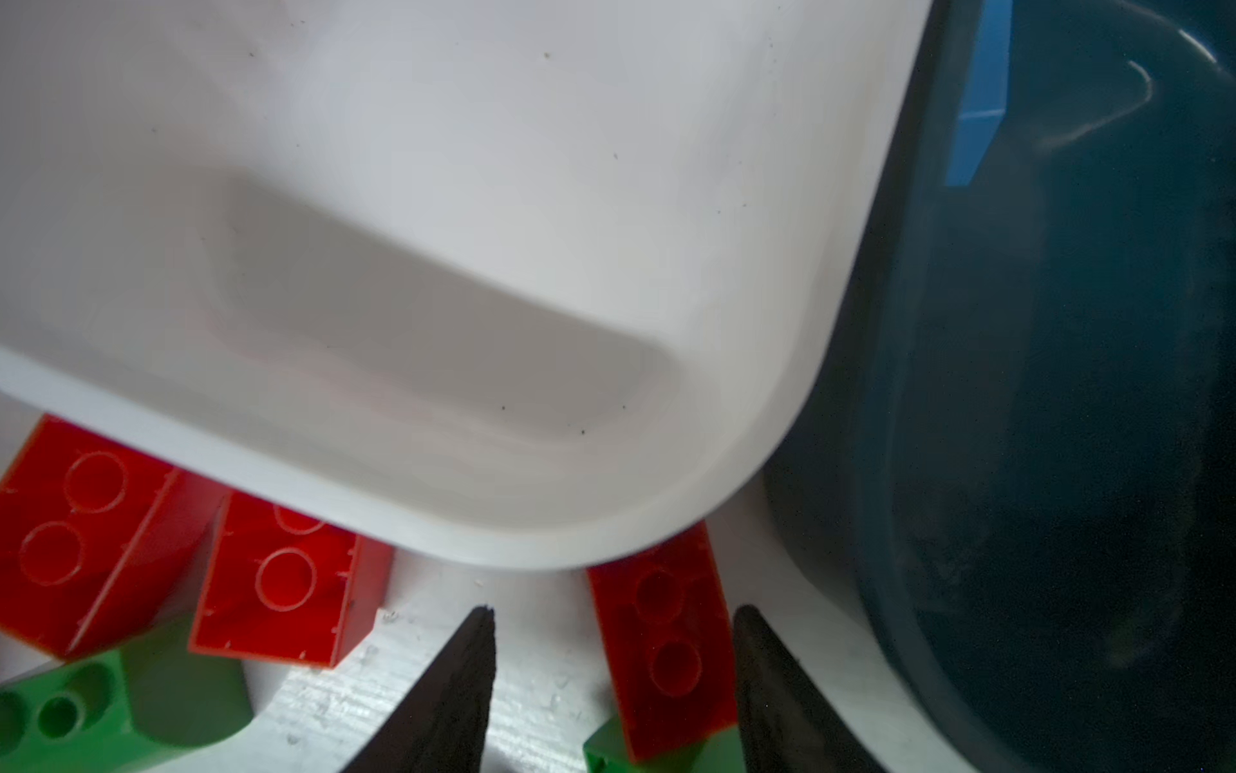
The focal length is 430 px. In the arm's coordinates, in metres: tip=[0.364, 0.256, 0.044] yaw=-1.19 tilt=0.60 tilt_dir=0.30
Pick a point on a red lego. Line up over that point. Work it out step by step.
Red lego: pixel (658, 600)
Going straight down, the gripper lands at: (608, 602)
Offset right in the image ≈ 0.013 m
Offset up in the image ≈ -0.001 m
Image right, in the arm's axes = (cos(yaw), sin(yaw)) = (cos(-1.19), sin(-1.19)) = (0.372, -0.928)
Image up, in the arm's axes = (-sin(yaw), cos(yaw)) = (0.928, 0.372)
Move = offset right · image right + offset up · image up = 0.013 · (0.372, -0.928) + (-0.001) · (0.928, 0.372) = (0.004, -0.012) m
New position = tip + move = (0.364, 0.256) + (0.004, -0.012) = (0.368, 0.244) m
Distance to move = √(0.004² + (-0.012)²) = 0.013 m
Lined up already (within 0.02 m)? 0.013 < 0.02, so yes
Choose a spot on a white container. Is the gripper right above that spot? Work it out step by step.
White container: pixel (427, 261)
Going straight down, the gripper lands at: (608, 602)
Offset right in the image ≈ -0.053 m
Offset up in the image ≈ 0.087 m
Image right, in the arm's axes = (cos(yaw), sin(yaw)) = (cos(-1.19), sin(-1.19)) = (0.372, -0.928)
Image up, in the arm's axes = (-sin(yaw), cos(yaw)) = (0.928, 0.372)
Move = offset right · image right + offset up · image up = -0.053 · (0.372, -0.928) + 0.087 · (0.928, 0.372) = (0.061, 0.082) m
New position = tip + move = (0.364, 0.256) + (0.061, 0.082) = (0.425, 0.338) m
Distance to move = √(0.061² + 0.082²) = 0.102 m
Lined up (within 0.02 m)? 0.102 ≥ 0.02, so no
